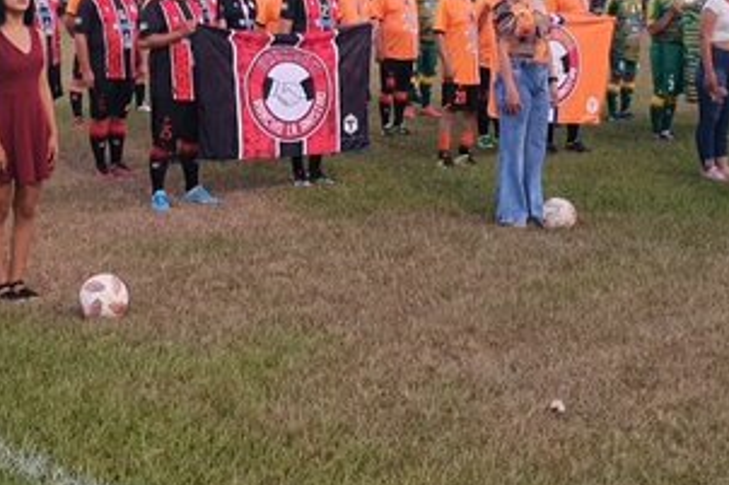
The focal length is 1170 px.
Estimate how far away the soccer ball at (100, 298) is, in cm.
574.6
